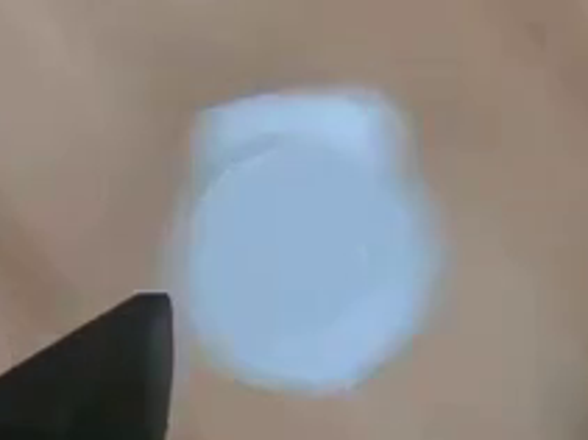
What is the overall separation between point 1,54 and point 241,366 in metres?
0.11

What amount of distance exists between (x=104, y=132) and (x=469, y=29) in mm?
92

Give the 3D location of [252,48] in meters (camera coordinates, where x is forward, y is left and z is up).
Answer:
(0.217, 0.010, 0.041)

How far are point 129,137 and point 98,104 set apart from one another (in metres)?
0.01

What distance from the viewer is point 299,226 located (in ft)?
0.46

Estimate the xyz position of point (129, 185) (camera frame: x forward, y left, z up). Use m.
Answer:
(0.223, 0.040, 0.009)

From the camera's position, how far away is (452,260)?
0.23 meters

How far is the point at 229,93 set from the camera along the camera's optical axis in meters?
0.22

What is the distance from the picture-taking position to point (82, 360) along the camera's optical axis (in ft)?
0.28

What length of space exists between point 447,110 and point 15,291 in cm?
11.6

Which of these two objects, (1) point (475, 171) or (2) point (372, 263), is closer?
(2) point (372, 263)

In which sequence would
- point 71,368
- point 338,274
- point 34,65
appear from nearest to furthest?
point 71,368 → point 338,274 → point 34,65

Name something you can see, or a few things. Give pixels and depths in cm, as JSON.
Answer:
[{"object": "white-capped bottle", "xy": [302, 235], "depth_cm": 13.9}]

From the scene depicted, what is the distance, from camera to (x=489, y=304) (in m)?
0.23

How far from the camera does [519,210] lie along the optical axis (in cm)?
22.6

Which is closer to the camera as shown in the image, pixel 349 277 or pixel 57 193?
pixel 349 277

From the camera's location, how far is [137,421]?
9.1 cm

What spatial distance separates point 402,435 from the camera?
0.779ft
